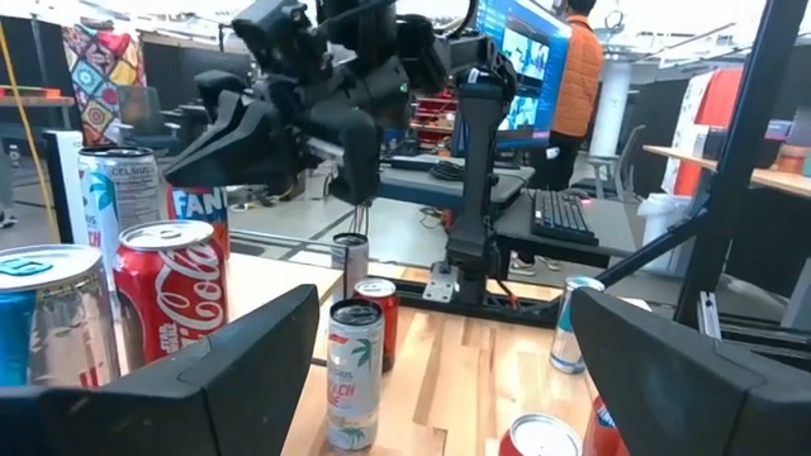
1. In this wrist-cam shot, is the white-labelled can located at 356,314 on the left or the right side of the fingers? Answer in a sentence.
Relative to the end effector, the white-labelled can located at 356,314 falls on the left.
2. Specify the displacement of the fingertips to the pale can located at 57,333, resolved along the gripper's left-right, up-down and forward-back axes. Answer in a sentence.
In gripper coordinates, the offset from the fingertips to the pale can located at 57,333 is 16.0 cm left, 4.5 cm down and 5.1 cm forward.
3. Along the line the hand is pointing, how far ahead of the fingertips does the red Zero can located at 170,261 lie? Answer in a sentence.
The approach depth from the fingertips to the red Zero can located at 170,261 is about 12.7 cm.
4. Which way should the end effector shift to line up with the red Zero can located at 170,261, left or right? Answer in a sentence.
Measured against the claw, the red Zero can located at 170,261 lies left.
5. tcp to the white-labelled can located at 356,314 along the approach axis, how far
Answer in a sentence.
The white-labelled can located at 356,314 lies ahead of the gripper tips, along the gripper axis, by 25.9 cm.
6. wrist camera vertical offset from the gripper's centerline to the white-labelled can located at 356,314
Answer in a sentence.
Viewed through the wrist-mounted camera, the white-labelled can located at 356,314 is displaced vertically from the gripper's boresight by 16.1 cm down.
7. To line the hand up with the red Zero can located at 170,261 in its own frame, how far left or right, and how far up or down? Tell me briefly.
You'd move 15.4 cm left and 4.5 cm down.
